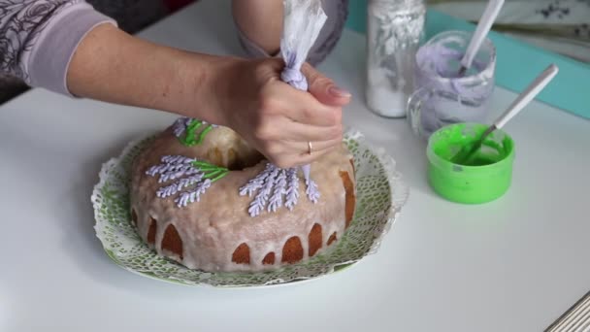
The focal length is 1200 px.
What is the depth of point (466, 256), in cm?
123.2
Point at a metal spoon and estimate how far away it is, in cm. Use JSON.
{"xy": [508, 113], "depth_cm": 130.1}
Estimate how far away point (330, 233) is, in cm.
123.5
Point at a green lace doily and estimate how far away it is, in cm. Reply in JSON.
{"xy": [339, 257], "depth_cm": 122.2}
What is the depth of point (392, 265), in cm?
123.5
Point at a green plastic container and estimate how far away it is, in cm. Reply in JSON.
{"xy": [478, 168], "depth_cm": 126.5}
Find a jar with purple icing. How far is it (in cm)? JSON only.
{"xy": [449, 85], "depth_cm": 133.8}
